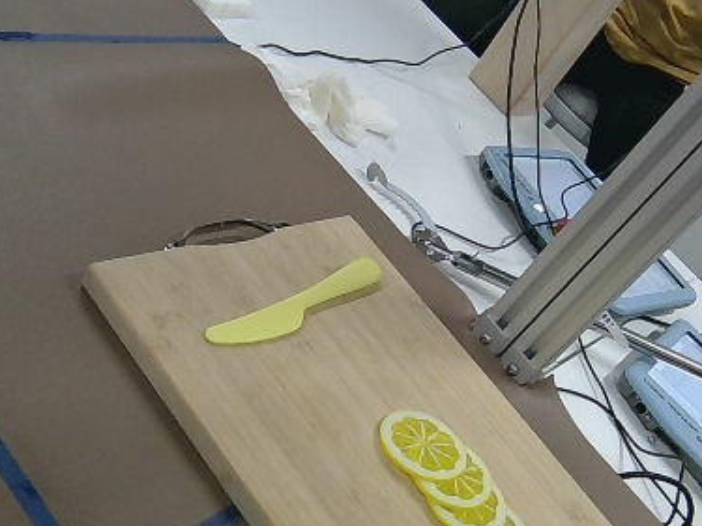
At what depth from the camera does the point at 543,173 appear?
117.6 centimetres

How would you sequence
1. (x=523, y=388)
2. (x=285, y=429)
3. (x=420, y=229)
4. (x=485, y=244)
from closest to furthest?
(x=285, y=429), (x=523, y=388), (x=420, y=229), (x=485, y=244)

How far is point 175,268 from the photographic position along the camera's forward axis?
0.56 metres

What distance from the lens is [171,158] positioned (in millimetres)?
665

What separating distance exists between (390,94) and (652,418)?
550 millimetres

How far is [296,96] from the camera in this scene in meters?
1.00

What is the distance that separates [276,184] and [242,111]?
0.295 ft

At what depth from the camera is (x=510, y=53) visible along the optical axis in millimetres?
1307

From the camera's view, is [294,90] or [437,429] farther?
[294,90]

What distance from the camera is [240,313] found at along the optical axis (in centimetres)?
55.6

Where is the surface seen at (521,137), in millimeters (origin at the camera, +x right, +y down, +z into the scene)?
(257, -189, 1302)

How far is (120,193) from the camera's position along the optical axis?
1.999ft

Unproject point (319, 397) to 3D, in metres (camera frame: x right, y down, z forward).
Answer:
(-0.020, 0.084, 0.538)

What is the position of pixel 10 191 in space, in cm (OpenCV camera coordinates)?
(-21.2, -4.4, 56.1)

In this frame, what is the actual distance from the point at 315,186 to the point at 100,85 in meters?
0.18

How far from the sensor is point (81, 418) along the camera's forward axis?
0.47m

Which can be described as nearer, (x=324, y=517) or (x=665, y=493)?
(x=324, y=517)

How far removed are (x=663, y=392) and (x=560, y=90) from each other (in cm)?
87.4

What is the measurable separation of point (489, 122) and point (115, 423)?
92.0 cm

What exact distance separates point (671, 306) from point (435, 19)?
2.131ft

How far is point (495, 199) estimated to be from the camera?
3.661 feet

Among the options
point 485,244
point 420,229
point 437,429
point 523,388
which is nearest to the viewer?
point 437,429

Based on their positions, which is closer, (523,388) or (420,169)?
(523,388)
